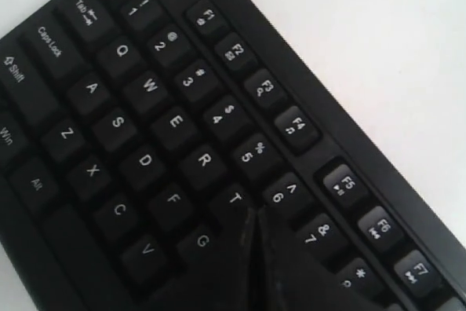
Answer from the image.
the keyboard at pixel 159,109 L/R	left
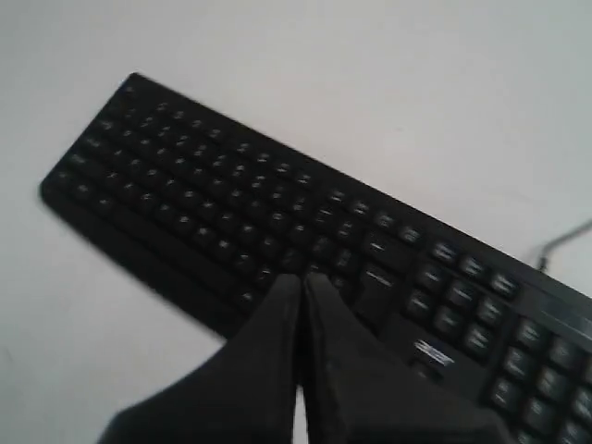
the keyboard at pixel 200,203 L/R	left
